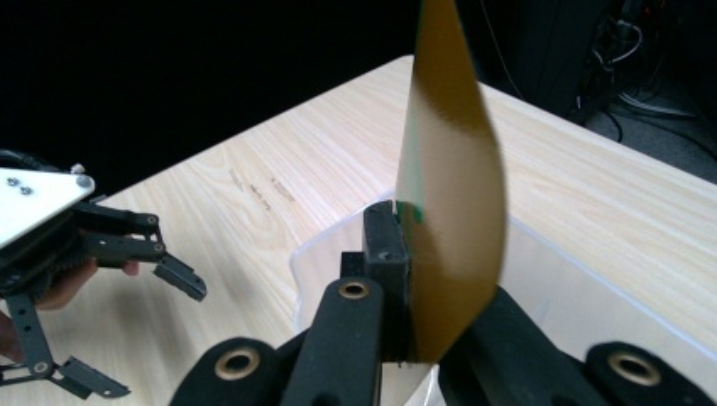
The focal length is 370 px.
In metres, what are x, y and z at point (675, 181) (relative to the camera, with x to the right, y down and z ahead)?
(0.304, -0.020, 0.350)

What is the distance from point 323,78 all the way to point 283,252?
559 millimetres

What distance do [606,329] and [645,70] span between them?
1.647 m

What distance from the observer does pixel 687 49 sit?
4.333 ft

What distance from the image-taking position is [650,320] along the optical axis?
18.0 centimetres

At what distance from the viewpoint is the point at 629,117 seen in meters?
1.451

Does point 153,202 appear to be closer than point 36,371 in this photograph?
No

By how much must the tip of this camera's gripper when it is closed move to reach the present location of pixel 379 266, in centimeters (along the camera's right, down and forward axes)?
(-0.4, 0.7, -3.2)

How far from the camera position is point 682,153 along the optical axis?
129.4 cm

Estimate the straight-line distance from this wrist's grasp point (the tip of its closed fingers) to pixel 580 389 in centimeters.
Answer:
7.0

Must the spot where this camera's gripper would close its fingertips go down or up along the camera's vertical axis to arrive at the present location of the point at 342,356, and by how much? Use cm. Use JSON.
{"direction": "down", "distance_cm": 1.6}

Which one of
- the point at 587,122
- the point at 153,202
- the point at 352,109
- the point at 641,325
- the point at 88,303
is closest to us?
the point at 641,325

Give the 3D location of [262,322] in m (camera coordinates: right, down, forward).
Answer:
(-0.078, 0.099, 0.303)

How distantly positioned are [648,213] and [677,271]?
6.0 centimetres

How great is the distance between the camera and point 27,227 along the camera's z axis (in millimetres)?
189

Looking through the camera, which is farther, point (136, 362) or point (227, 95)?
point (227, 95)

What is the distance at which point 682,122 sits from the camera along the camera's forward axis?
1.396 m

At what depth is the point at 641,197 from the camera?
34.1 cm

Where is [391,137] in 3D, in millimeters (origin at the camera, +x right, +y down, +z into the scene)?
(41, -79, 449)

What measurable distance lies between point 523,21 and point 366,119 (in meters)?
1.041

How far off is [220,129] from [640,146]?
1.450m

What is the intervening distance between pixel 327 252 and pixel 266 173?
217 mm

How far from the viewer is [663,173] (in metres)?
0.359

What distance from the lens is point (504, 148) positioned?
412mm

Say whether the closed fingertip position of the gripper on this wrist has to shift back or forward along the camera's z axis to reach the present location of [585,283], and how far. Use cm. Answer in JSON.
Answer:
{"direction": "forward", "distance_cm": 8.9}

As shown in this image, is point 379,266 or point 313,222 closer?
point 379,266

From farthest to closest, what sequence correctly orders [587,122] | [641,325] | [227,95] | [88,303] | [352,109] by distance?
[587,122] > [227,95] > [352,109] > [88,303] > [641,325]
